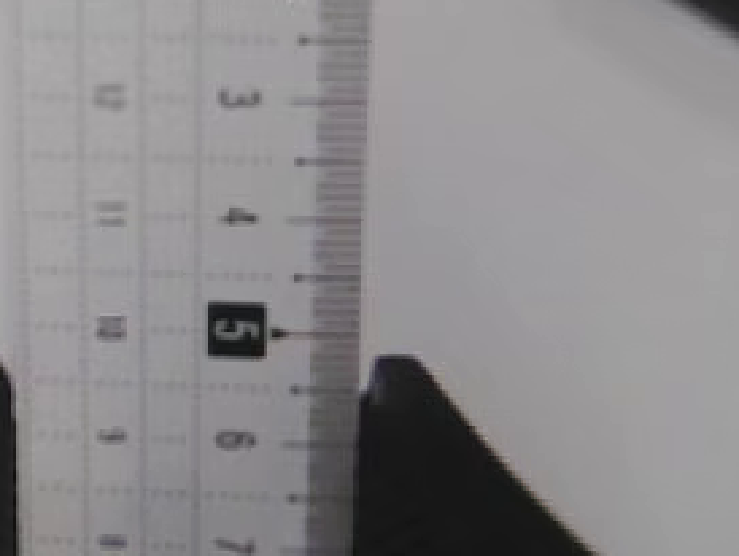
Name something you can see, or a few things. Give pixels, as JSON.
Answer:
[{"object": "clear ruler", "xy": [192, 58]}]

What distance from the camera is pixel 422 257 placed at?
249 millimetres

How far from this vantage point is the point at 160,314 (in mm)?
107

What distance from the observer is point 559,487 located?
0.246 metres

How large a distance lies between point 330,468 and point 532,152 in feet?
0.485

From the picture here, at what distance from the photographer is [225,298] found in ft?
0.353

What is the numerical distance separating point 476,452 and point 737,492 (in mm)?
158

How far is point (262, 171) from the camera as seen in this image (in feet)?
0.343

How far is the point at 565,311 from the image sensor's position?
24.9cm

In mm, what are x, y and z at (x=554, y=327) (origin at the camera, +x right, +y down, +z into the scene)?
(33, 9, 249)

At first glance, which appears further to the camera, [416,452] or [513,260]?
[513,260]

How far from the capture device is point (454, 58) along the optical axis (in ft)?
0.830

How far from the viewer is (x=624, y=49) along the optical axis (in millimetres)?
254

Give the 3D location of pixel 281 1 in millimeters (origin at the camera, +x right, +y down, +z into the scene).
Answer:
(-7, -21, 101)

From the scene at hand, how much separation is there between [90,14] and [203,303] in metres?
0.025

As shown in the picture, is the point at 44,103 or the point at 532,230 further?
the point at 532,230
